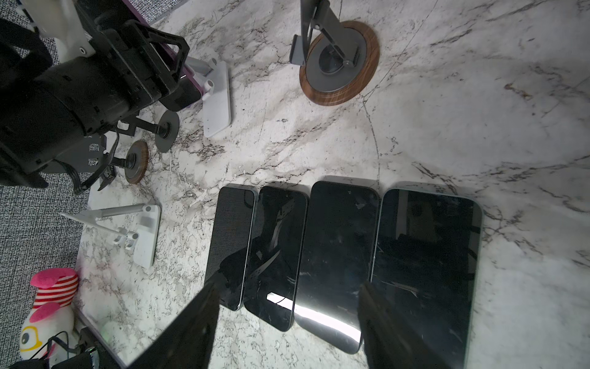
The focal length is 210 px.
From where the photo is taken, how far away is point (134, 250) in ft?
1.353

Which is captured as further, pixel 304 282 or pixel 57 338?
pixel 57 338

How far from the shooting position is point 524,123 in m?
0.156

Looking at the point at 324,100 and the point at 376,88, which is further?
the point at 324,100

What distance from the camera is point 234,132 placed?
0.319 m

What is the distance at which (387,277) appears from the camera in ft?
0.594

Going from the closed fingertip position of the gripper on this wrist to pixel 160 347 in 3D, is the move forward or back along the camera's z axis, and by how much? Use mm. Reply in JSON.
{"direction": "back", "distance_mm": 35}

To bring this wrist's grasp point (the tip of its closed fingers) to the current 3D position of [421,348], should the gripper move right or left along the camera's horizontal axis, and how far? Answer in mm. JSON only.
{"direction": "right", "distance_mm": 40}

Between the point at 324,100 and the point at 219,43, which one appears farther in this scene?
the point at 219,43

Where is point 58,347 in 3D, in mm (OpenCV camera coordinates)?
(-512, 360, 462)

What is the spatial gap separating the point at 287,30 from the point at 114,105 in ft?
0.763

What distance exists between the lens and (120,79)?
21.2 centimetres

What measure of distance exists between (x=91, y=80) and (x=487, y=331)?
1.252ft

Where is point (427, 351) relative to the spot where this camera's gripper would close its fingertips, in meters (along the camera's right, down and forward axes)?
(0.041, -0.004, -0.036)

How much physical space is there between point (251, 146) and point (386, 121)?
0.577 ft

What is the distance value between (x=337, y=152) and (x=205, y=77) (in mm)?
263

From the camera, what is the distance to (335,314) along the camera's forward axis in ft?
0.658

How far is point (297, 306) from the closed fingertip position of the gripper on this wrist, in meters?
0.151

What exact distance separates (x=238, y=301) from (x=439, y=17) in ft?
1.196

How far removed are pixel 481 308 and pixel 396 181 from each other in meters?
0.106

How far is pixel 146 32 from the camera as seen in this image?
0.705 ft

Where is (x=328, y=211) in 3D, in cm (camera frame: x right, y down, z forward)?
(4.4, 3.3, 21.7)

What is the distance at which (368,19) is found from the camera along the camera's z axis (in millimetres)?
233

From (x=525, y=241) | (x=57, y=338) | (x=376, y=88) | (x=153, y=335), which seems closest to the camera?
(x=525, y=241)

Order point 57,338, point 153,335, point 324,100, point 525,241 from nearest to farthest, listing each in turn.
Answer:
point 525,241
point 324,100
point 153,335
point 57,338

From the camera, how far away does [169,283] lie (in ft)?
1.156

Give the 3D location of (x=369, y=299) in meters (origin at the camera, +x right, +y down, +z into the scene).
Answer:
(0.033, 0.045, 0.081)
